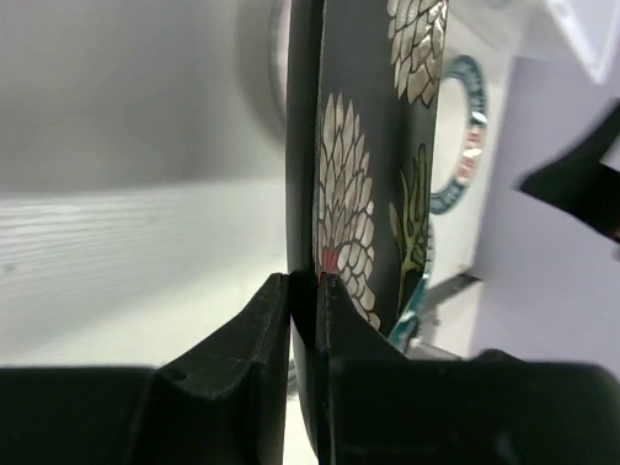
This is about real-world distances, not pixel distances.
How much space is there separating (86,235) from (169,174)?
0.208ft

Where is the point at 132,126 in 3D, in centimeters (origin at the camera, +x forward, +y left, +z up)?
(28.0, 10.3, 6.2)

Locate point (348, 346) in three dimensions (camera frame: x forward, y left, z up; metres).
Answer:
(0.087, -0.007, -0.021)

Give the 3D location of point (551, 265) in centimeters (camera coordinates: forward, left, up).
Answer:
(81.9, -42.0, -5.7)

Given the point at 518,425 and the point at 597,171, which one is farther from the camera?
the point at 597,171

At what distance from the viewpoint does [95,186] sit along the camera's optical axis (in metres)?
0.273

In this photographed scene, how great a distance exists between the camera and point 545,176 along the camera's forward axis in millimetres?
356

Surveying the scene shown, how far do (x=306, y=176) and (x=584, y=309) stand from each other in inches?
32.71

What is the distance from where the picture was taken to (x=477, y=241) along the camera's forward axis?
0.889 meters

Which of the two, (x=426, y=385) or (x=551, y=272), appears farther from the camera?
(x=551, y=272)

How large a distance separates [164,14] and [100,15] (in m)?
0.040

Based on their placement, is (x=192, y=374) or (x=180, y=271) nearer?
(x=192, y=374)

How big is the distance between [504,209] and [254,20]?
2.161 ft

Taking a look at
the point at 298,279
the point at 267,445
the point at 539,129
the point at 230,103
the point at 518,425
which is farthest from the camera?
the point at 539,129

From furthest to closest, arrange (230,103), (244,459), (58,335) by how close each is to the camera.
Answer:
(230,103) → (58,335) → (244,459)

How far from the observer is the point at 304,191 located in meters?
0.131

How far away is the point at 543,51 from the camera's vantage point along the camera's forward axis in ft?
2.033

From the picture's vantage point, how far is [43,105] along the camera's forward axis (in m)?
0.241

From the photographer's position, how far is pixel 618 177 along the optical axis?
368mm

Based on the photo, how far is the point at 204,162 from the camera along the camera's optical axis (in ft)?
1.080

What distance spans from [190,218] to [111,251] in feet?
0.192

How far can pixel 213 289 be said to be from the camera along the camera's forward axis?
0.367 meters

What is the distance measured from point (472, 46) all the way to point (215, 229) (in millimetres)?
464
